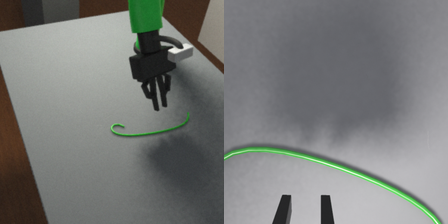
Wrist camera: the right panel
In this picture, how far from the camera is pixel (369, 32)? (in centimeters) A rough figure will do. 28
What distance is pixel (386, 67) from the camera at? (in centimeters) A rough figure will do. 27
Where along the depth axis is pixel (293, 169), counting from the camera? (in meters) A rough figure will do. 0.24
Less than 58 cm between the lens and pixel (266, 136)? Yep.
